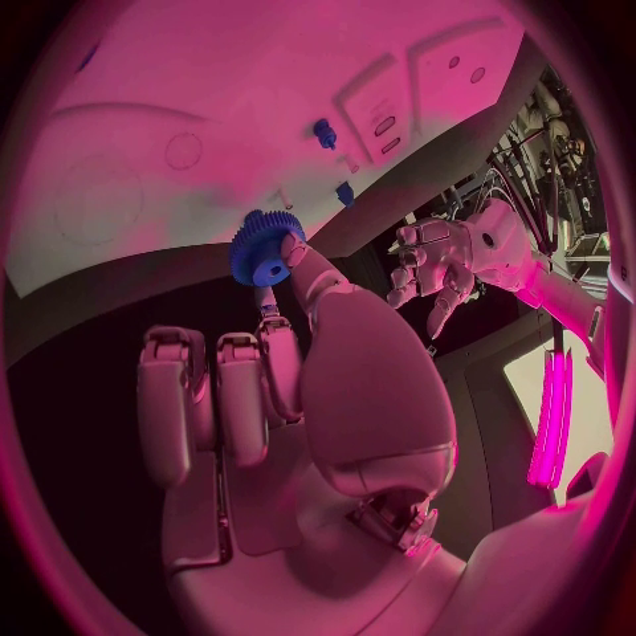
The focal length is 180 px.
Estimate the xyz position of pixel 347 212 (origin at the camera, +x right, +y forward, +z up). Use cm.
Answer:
(6.6, 31.1, 15.9)

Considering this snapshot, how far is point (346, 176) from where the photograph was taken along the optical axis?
19.3 centimetres

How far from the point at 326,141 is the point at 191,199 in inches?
4.26

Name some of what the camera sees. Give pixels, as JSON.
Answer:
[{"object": "gear", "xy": [264, 248]}]

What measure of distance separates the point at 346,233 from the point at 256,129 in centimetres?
37.4

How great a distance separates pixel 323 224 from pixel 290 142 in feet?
0.62

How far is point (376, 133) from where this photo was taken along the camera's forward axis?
0.417 ft

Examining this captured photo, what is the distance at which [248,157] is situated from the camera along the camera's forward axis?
0.11 m

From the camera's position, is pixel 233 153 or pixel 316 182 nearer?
pixel 233 153

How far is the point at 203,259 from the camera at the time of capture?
0.627 ft

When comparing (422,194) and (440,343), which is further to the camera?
(440,343)

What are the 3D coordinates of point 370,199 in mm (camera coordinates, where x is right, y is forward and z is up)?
(108, 298, 178)

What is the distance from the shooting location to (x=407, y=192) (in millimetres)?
350

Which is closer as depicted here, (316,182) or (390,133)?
(390,133)

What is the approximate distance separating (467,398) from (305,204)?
8.040ft

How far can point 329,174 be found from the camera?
0.574 ft

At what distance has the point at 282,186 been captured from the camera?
158mm

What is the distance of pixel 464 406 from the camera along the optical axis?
4.973 feet
